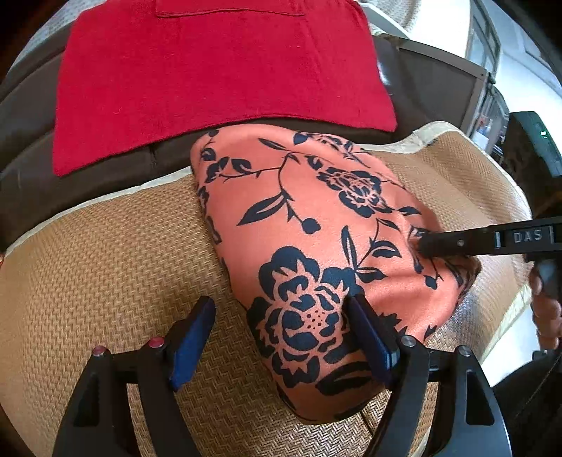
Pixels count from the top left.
Query: Where in the image do you see the folded orange floral garment, and how far from the camera (in inches)?
Result: (316, 225), 5.4 inches
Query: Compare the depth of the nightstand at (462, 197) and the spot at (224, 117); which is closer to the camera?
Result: I don't see any nightstand in this image.
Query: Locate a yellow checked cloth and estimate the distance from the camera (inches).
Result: I don't see any yellow checked cloth in this image.
Query: Point to the tan woven mat.
Result: (105, 253)
